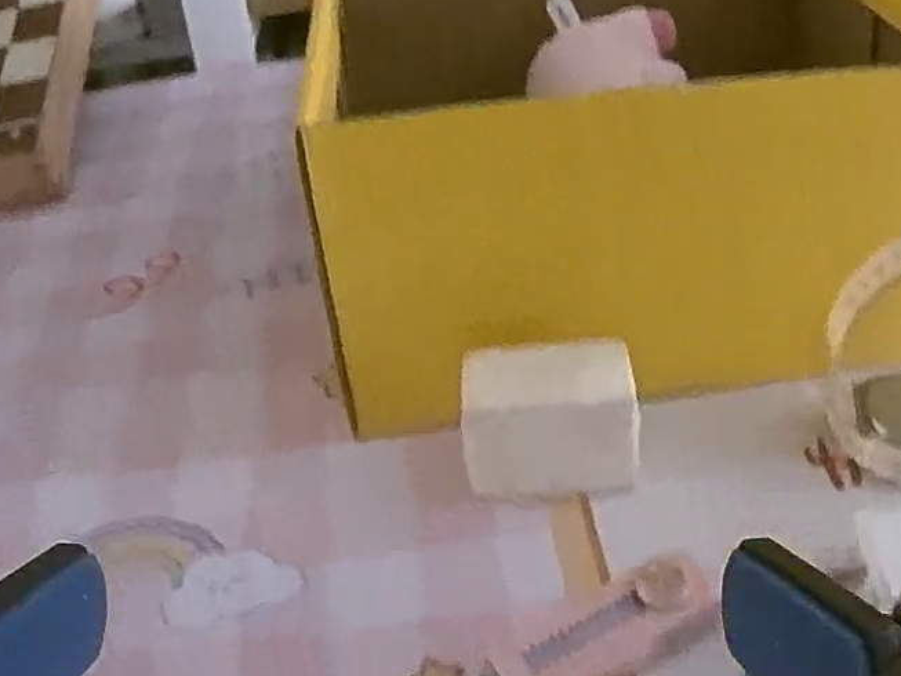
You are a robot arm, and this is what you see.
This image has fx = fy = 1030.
Between the cream block at (549, 420) and the yellow cardboard box at (664, 237), which is tinier in actual size?
(1) the yellow cardboard box
(2) the cream block
2
Moving the cream block at (549, 420) toward the pink plush toy: up or down, as seen in the picture?
(1) down
(2) up
2
With respect to the picture, does the yellow cardboard box at (664, 237) head down or up to reach the cream block at (549, 420)?
(1) down
(2) up
1
Please say which way the yellow cardboard box at (664, 237) must be moved horizontally for it to be centred in this photo.
(1) right
(2) left
2
